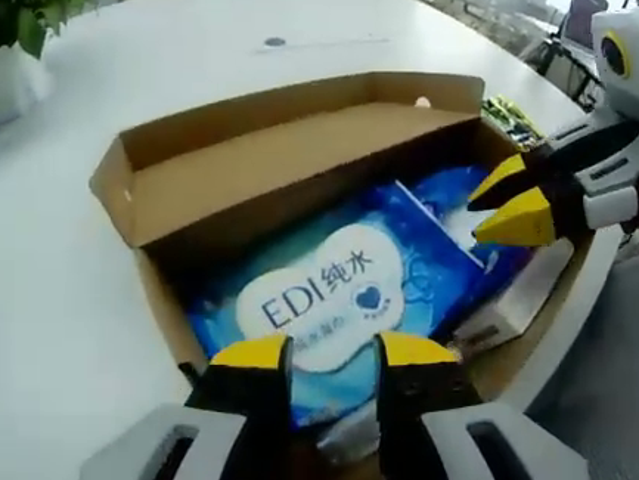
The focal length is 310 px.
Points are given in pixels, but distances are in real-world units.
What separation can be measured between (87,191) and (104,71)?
0.282 meters

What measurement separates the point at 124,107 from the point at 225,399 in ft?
1.322

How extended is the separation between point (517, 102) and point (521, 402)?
1.747 ft

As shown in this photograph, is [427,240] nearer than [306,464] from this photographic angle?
No

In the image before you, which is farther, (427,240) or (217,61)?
(217,61)

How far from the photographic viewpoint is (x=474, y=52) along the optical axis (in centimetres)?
59.3

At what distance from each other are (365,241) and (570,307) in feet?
0.811

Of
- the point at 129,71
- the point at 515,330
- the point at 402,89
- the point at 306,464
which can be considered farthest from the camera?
the point at 129,71

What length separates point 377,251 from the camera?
0.202m

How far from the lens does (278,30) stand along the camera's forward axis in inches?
19.32

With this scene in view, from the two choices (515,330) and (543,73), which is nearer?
(515,330)

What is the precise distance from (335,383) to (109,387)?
161mm

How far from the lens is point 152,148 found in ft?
0.811

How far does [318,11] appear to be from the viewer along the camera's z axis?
1.927 ft

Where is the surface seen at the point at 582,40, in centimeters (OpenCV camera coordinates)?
(85.2, -60.5, 57.1)

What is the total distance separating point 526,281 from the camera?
0.182 meters

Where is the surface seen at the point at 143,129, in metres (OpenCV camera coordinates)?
(-0.160, -0.093, 0.235)

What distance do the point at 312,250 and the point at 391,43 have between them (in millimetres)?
531

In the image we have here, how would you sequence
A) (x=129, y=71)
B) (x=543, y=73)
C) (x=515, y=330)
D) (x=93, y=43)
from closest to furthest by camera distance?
1. (x=515, y=330)
2. (x=129, y=71)
3. (x=93, y=43)
4. (x=543, y=73)

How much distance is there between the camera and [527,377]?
20.6 centimetres

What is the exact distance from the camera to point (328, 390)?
0.171m

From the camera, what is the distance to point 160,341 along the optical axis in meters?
0.196

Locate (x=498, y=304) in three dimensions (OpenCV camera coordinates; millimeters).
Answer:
(112, 45, 173)
